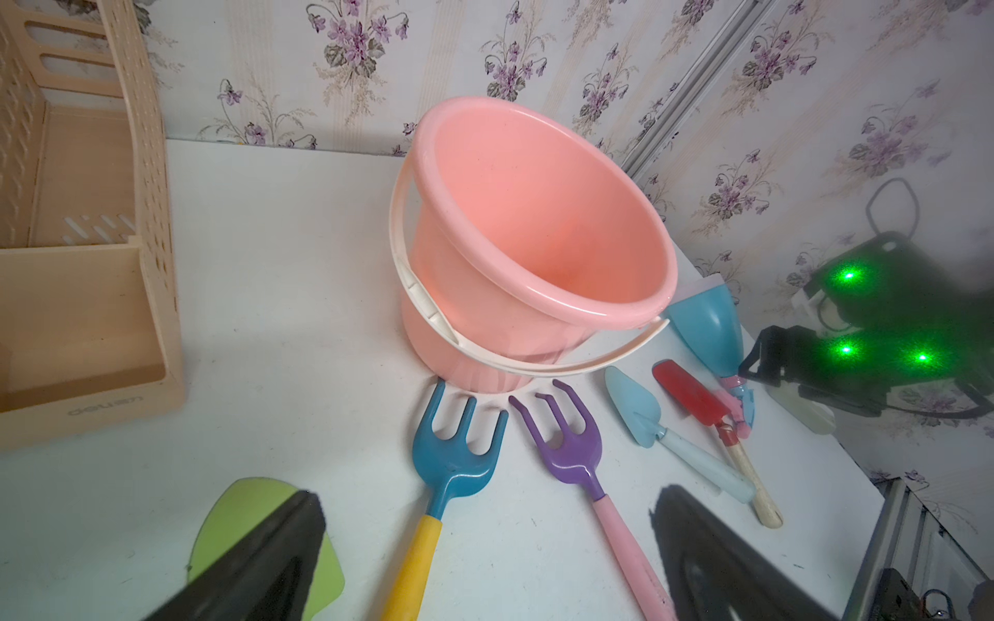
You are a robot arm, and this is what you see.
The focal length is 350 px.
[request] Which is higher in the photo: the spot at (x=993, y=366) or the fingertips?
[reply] In the photo, the spot at (x=993, y=366) appears higher than the fingertips.
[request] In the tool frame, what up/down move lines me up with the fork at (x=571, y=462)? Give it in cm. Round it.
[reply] The up/down move of the end effector in its own frame that lines it up with the fork at (x=571, y=462) is 18 cm down.
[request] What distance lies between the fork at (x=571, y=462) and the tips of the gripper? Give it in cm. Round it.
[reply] The fingertips are 26 cm from the fork at (x=571, y=462).
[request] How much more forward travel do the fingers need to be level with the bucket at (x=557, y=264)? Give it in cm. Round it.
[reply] It's 30 cm.
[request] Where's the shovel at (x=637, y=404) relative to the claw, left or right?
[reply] Easy: right.
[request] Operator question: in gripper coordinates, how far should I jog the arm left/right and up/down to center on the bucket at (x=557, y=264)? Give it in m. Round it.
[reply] To line the gripper up with the bucket at (x=557, y=264) in its own frame, it should move 0.07 m right and 0.05 m down.
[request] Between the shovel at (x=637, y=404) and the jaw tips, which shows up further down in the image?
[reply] The jaw tips are further down in the image.
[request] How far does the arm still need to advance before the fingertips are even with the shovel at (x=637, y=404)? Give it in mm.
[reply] That'd be 260 mm.
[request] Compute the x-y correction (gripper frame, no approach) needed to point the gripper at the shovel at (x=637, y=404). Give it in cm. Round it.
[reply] The sideways and vertical offset from the gripper's axis to the shovel at (x=637, y=404) is 18 cm right and 20 cm down.
